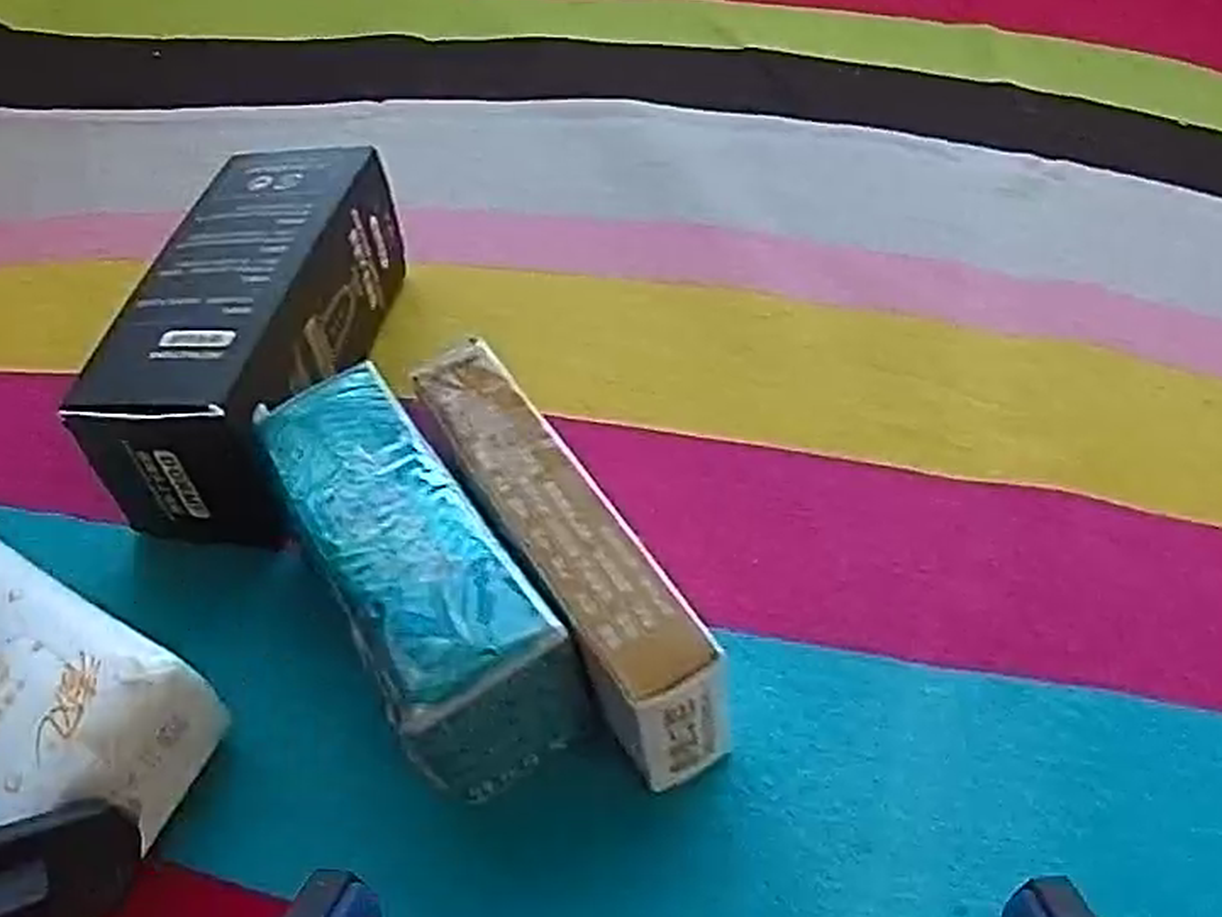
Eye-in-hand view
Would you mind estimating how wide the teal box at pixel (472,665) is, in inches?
1.0
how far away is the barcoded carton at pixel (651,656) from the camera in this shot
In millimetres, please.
142
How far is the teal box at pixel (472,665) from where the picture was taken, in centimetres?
14.1
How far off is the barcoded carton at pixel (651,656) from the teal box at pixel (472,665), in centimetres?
2.5
